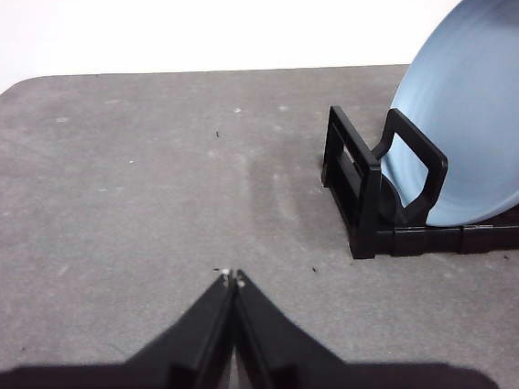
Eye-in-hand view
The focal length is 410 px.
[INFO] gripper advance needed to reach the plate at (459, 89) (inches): 10.1
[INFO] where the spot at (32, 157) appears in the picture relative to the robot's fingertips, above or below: above
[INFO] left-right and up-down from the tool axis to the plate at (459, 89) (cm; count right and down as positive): [19.5, -3.5]
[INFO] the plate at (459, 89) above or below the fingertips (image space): above
